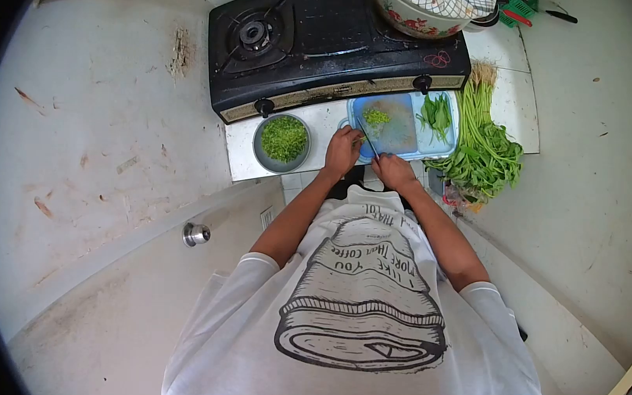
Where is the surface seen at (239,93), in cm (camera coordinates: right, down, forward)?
(-20.5, -26.8, 56.2)

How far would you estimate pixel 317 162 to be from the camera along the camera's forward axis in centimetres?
71.9

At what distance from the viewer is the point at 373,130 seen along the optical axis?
627 mm

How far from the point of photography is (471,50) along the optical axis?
533 mm

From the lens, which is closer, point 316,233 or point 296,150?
point 316,233

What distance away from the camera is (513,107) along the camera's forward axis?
0.564m

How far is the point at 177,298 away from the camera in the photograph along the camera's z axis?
53.1 centimetres

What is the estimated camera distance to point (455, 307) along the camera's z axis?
27.4 centimetres

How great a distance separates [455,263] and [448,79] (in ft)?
1.601

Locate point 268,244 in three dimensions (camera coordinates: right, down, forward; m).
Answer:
(-0.085, 0.081, 0.413)

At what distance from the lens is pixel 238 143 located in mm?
713

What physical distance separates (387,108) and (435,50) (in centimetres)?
21.6

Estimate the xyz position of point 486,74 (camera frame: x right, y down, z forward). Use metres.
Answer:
(0.504, -0.381, 0.522)

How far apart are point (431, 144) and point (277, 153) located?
1.459 ft

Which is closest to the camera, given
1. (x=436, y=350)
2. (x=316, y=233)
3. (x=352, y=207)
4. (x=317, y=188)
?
(x=436, y=350)

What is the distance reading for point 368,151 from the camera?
0.652 m

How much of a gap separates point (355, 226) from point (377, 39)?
0.452 m

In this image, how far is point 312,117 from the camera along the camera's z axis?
2.204ft

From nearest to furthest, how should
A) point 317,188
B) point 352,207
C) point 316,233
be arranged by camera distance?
point 316,233, point 352,207, point 317,188

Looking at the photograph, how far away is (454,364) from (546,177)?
2.680 ft

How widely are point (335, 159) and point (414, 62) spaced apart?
0.319 metres

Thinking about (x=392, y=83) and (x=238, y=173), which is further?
(x=238, y=173)

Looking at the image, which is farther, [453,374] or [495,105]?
[495,105]
